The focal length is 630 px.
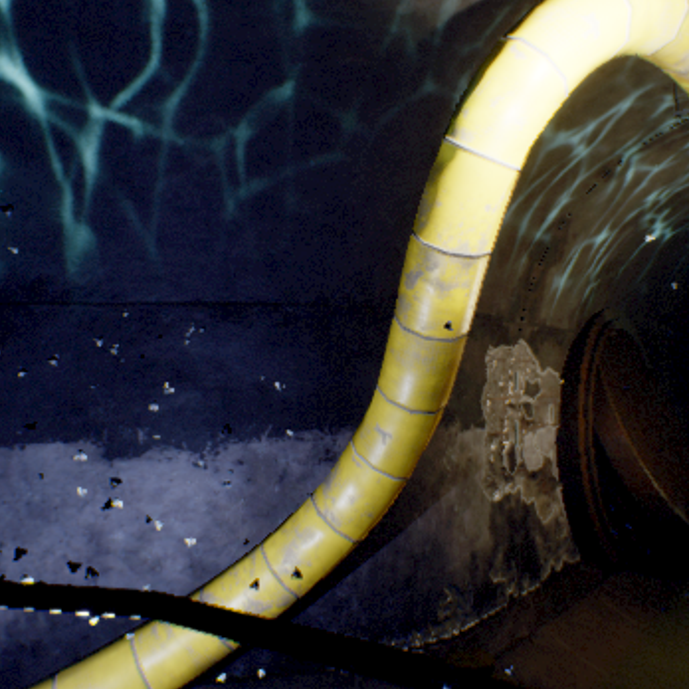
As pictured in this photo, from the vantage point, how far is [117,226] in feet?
14.0

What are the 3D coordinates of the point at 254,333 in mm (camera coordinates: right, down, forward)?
(-630, -88, 4510)

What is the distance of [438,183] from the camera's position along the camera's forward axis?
3.08m

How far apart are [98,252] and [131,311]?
0.46m

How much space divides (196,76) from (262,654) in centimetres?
379

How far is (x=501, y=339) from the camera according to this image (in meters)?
5.79

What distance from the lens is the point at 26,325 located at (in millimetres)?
4349

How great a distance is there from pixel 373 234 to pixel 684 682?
4.57 m

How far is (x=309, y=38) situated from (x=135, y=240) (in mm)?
1773

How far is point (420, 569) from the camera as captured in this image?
16.1 ft

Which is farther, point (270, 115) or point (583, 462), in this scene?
point (583, 462)

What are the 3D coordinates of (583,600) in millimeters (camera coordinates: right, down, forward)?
(2418, 2569, 6476)

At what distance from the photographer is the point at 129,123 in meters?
3.93

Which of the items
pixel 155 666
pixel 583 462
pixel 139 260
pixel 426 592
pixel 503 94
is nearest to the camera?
pixel 503 94

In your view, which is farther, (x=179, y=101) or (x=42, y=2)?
(x=179, y=101)

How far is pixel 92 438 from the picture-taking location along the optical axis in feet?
14.6

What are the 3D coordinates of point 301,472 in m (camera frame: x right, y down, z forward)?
(-0.29, 0.90, 4.58)

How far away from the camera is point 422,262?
3.24m

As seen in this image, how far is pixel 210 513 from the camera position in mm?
4467

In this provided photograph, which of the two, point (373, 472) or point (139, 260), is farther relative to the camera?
point (139, 260)

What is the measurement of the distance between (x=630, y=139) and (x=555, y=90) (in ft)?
9.15

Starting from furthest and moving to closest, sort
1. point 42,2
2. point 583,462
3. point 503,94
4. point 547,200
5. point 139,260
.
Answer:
point 583,462
point 547,200
point 139,260
point 42,2
point 503,94

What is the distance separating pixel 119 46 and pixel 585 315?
5.62m
